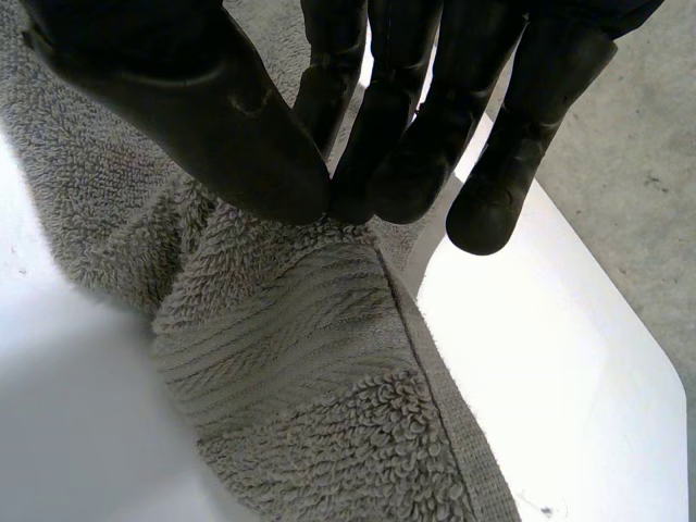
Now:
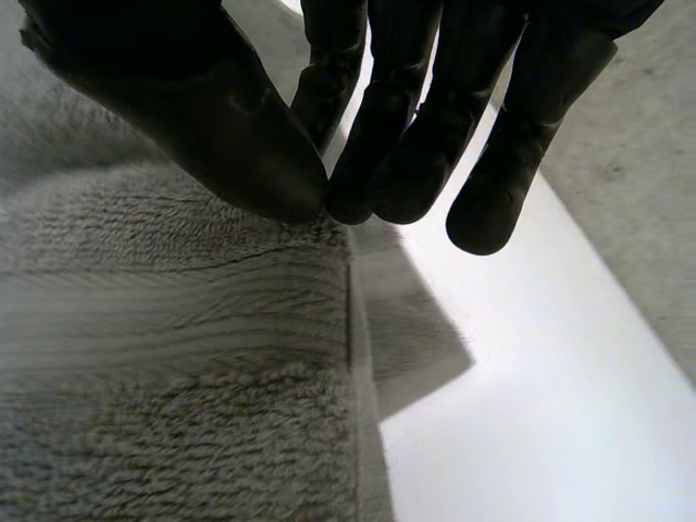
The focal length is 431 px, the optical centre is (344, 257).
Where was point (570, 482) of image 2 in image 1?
[514, 341]
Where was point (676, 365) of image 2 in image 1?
[591, 254]
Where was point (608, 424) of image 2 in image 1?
[541, 296]
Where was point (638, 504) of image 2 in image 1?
[569, 357]
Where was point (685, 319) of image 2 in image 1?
[597, 210]
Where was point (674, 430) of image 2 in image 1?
[593, 302]
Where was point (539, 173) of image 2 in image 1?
hidden
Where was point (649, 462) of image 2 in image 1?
[576, 326]
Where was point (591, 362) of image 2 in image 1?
[522, 246]
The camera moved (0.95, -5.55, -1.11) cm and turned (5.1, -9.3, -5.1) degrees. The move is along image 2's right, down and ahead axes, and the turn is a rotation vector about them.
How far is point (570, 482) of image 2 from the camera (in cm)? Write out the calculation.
In image 1: (514, 341)
Lens distortion: small
With the camera's turn undone = (514, 341) rotated by (-5.1, 9.3, 5.1) degrees = (595, 410)
Disparity in y = 410 - 482 = -72 px
Pixels from centre = 410 - 257 = 153 px
Depth = (focal length * move down - pixels from centre * move ahead) / disparity = (431 * (-5.55) - 153 * (-1.11)) / (-72) = (-2392.05 - (-169.83)) / (-72) = -2222.22 / (-72) = 30.9 cm
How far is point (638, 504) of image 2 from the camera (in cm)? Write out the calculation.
In image 1: (569, 357)
Lens distortion: small
With the camera's turn undone = (569, 357) rotated by (-5.1, 9.3, 5.1) degrees = (662, 438)
Disparity in y = 438 - 504 = -66 px
Pixels from centre = 438 - 257 = 181 px
Depth = (focal length * move down - pixels from centre * move ahead) / disparity = (431 * (-5.55) - 181 * (-1.11)) / (-66) = (-2392.05 - (-200.91)) / (-66) = -2191.14 / (-66) = 33.2 cm
